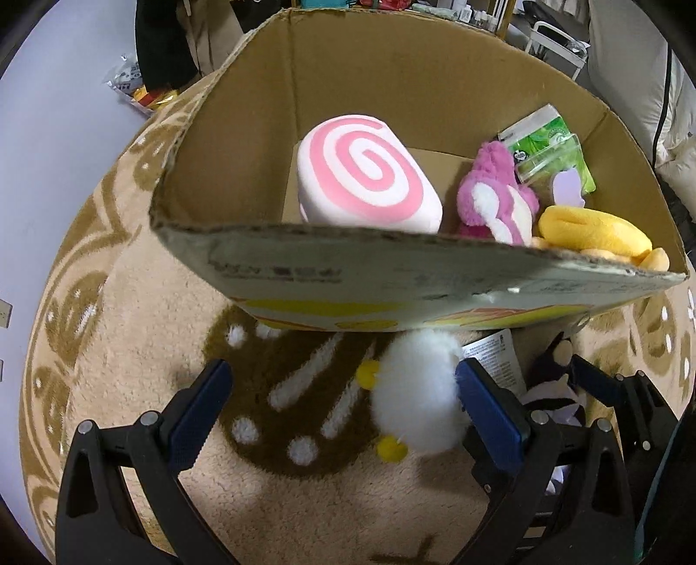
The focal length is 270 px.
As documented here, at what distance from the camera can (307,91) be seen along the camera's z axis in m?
0.137

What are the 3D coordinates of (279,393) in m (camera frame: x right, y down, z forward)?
(-0.035, 0.059, 0.132)

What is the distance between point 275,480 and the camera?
0.380 feet

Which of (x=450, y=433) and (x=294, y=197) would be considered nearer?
(x=450, y=433)

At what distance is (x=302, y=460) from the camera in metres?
0.122

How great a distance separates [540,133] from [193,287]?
243 mm

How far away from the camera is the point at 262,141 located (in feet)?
0.331

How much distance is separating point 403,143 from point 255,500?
10.16 inches

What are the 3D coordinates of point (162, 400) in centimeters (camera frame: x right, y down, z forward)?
(-11.0, 7.1, 12.4)

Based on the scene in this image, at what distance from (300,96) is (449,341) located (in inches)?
6.58

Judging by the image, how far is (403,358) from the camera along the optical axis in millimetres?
111

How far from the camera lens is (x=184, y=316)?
0.466ft

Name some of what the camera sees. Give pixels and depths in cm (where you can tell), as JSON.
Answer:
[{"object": "open cardboard box", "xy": [348, 270], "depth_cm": 4.7}, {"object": "bare pale floor", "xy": [52, 152]}, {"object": "beige-and-brown shaggy rug", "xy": [131, 348], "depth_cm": 13.4}, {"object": "pink-and-white spiral roll-shaped cushion", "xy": [370, 174], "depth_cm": 10.5}, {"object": "yellow plush", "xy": [596, 235]}, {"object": "crinkled wrapper", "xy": [131, 83]}]

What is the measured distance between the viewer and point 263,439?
12.3cm

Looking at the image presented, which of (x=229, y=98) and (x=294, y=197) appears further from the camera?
(x=294, y=197)

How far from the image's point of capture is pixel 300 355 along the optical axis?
139 millimetres

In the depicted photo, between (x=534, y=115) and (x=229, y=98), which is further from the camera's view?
(x=534, y=115)

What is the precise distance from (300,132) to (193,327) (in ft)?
0.495
